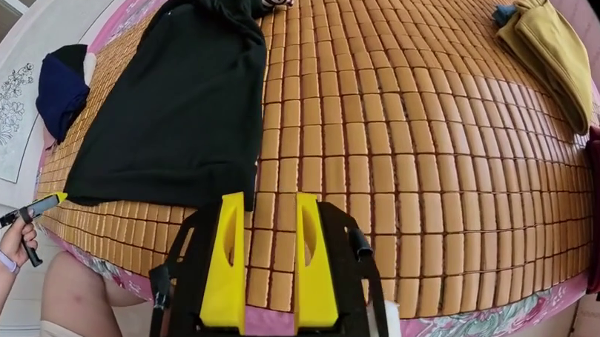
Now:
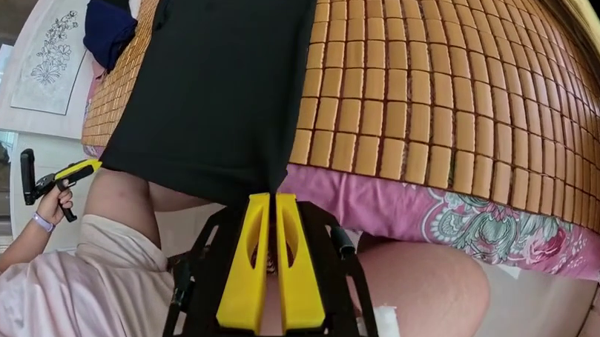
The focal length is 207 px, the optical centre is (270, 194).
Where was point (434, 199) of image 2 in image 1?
[424, 324]
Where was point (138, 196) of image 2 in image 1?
[95, 299]
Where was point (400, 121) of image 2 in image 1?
[390, 257]
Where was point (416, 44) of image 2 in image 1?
[403, 157]
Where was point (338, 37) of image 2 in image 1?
[314, 150]
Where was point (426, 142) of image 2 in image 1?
[417, 276]
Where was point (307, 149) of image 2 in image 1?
[288, 295]
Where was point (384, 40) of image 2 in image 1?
[367, 153]
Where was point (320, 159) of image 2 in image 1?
hidden
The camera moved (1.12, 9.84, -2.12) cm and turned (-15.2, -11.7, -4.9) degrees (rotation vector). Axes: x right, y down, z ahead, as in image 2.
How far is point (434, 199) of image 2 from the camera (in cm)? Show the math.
Match in image 1: (424, 324)
Lens distortion: too large to triangulate
Depth by eye ≈ 16.6 cm
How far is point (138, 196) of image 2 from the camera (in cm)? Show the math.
Match in image 1: (95, 299)
Lens distortion: too large to triangulate
Depth by eye ≈ 50.0 cm
